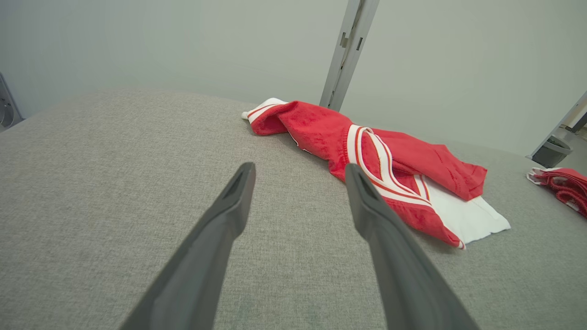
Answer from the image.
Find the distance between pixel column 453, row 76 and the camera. Relative to the camera, pixel column 453, row 76 sits at a depth of 723 mm.
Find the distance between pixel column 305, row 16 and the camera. Relative to the camera, pixel column 305, row 16 sits at a depth of 595 mm.
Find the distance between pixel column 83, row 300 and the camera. Relative to the camera, pixel column 83, row 300 sits at a depth of 136 mm.
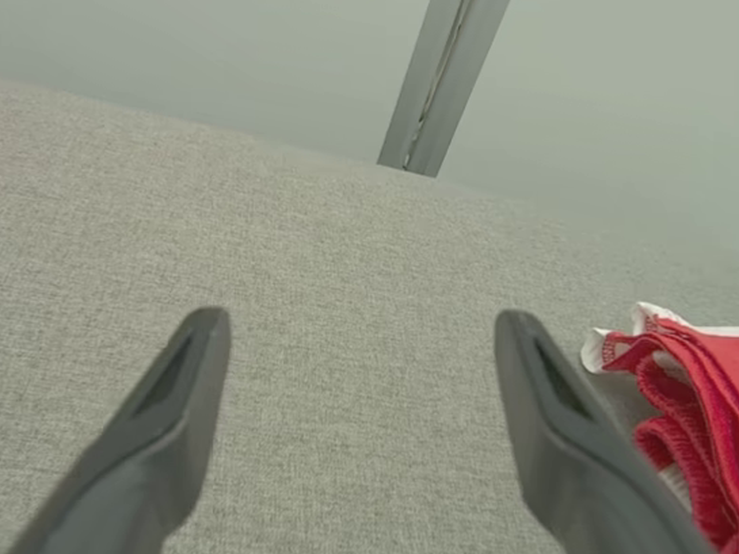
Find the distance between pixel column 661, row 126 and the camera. Relative to the camera, pixel column 661, row 126 sits at a depth of 787 mm.
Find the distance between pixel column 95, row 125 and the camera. Relative to the camera, pixel column 95, row 125 sits at a depth of 376 mm.
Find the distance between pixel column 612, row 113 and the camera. Relative to the camera, pixel column 612, row 113 sits at a depth of 771 mm.
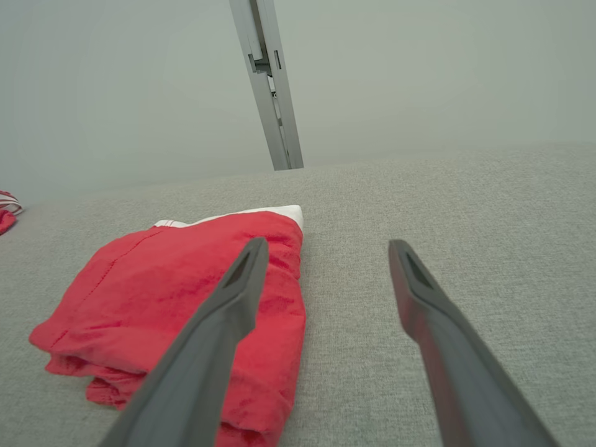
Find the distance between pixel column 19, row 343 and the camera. Relative to the camera, pixel column 19, row 343 sits at a depth of 252 mm.
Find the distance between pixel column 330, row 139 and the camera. Relative to the camera, pixel column 330, row 139 sits at a depth of 718 mm.
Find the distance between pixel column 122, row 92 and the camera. Relative to the camera, pixel column 122, row 92 sits at a depth of 704 mm.
